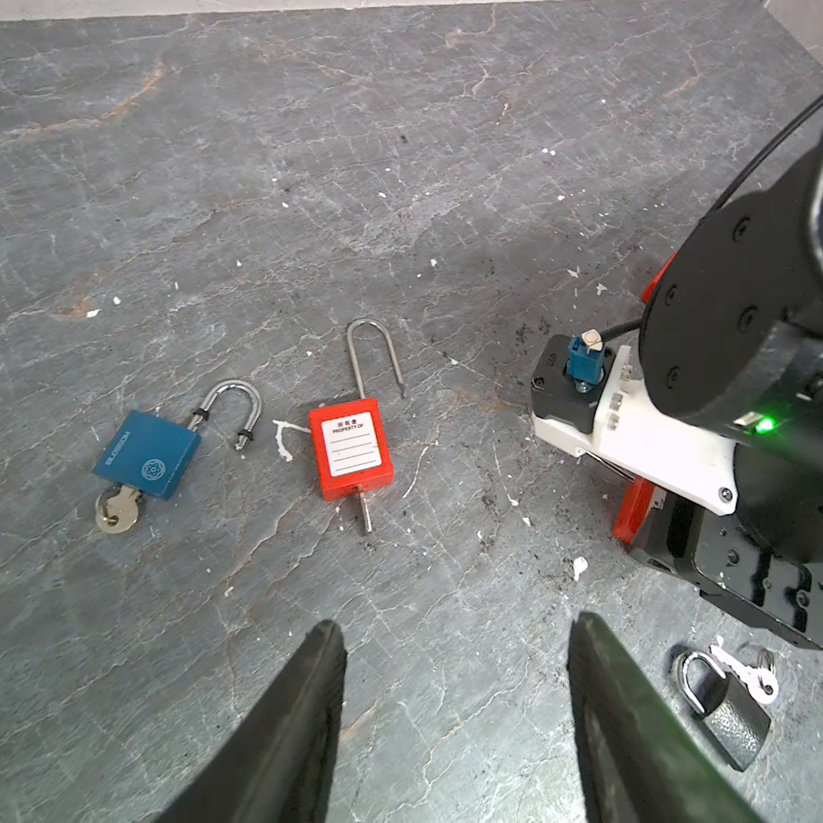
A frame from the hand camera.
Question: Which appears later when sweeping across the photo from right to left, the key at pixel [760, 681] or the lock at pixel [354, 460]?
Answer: the lock

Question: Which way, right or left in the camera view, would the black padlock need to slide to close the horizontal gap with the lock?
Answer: left

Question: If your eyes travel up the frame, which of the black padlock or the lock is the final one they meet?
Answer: the lock

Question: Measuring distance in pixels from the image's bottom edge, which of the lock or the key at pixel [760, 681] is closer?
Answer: the key

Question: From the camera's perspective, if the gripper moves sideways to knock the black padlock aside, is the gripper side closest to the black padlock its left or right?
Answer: right

